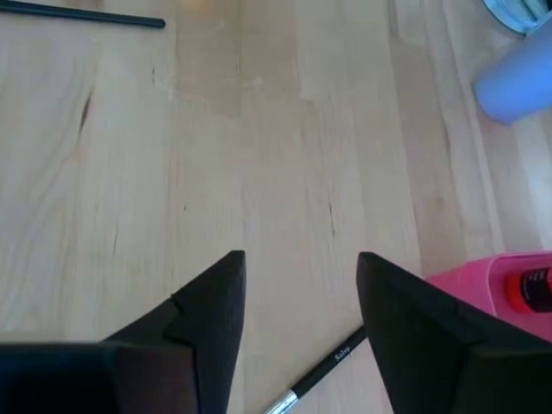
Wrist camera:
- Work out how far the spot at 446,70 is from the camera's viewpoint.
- The camera is 359 millimetres from the spot at 446,70.
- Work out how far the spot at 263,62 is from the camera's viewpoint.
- The camera is 281 millimetres from the spot at 263,62.
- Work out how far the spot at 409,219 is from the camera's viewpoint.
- The camera is 291 millimetres from the spot at 409,219.
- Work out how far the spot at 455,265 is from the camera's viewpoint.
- The camera is 296 millimetres from the spot at 455,265.
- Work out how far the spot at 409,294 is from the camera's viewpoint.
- The camera is 77 millimetres from the spot at 409,294.
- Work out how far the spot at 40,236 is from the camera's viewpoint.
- The camera is 195 millimetres from the spot at 40,236.
